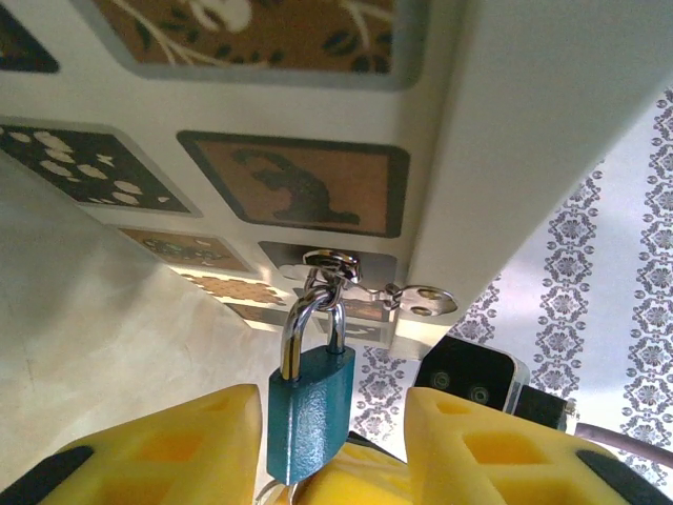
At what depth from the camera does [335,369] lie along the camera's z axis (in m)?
0.093

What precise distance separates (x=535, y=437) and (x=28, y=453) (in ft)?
0.312

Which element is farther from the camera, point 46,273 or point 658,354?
point 658,354

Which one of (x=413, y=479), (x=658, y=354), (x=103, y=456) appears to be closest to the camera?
(x=103, y=456)

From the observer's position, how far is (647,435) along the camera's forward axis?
617 millimetres

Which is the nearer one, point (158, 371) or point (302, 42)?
point (302, 42)

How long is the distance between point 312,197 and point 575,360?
716mm

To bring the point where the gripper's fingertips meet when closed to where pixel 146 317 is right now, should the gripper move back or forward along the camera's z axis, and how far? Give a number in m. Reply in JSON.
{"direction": "forward", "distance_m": 0.021}

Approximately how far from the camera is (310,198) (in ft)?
0.202

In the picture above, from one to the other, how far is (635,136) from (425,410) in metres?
0.760

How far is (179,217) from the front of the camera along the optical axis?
8.0 cm

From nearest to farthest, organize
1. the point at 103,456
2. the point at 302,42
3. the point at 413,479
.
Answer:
the point at 302,42
the point at 103,456
the point at 413,479

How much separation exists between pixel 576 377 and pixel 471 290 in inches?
26.89

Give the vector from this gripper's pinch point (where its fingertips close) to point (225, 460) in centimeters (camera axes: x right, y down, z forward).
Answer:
(-1.7, -0.2, -2.8)

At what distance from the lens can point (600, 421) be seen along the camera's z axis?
2.061 ft

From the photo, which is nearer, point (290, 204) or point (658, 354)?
point (290, 204)

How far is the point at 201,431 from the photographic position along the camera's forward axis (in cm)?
7.1

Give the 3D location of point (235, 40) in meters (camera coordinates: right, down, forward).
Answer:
(-0.008, -0.019, 0.037)

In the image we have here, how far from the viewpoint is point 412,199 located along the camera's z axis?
56 mm

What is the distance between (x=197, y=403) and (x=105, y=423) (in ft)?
0.133

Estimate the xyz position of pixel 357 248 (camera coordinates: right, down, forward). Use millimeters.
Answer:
(5, -1, 76)

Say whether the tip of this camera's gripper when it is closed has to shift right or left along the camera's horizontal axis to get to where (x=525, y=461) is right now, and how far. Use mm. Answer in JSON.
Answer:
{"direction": "right", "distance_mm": 32}

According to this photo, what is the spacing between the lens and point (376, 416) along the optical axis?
2.217ft

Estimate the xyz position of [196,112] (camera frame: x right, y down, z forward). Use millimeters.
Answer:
(-15, -16, 47)

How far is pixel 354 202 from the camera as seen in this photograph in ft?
0.197

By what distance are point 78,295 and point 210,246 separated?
3.0 cm

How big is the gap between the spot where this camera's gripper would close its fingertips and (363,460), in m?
0.051
